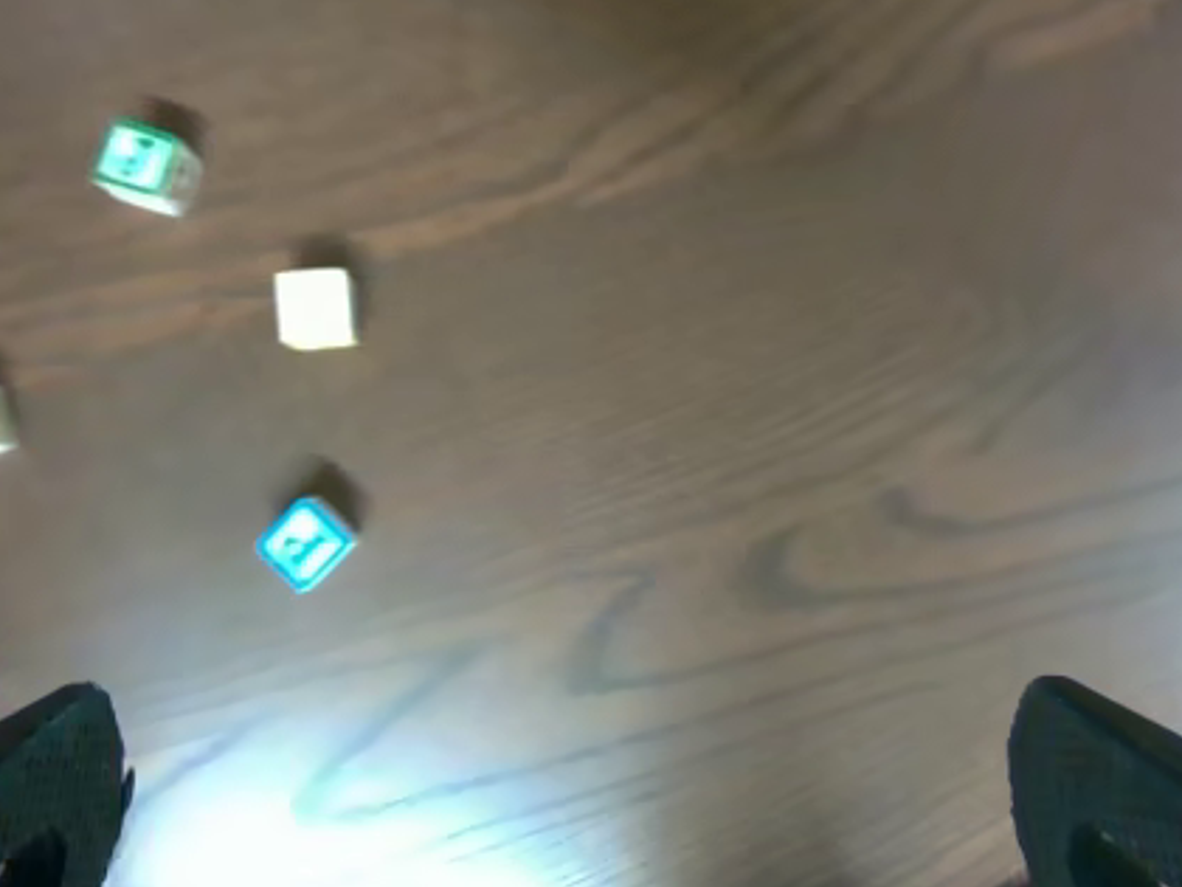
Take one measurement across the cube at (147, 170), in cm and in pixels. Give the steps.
Physical span: about 3.4 cm
Edges: (137, 203), (161, 131)
Span in pixels = sqrt((161 - 137)^2 + (203 - 131)^2) = 76 px
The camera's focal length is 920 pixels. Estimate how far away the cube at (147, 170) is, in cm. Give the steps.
Distance from the camera = focal length * physical span / span in pixels = 920 * 3.4 / 76 = 41.2 cm
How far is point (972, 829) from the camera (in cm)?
44.1
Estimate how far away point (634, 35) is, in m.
0.454
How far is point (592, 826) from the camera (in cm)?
42.7
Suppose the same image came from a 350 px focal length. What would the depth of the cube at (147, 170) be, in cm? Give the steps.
Distance from the camera = focal length * physical span / span in pixels = 350 * 3.4 / 76 = 15.7 cm
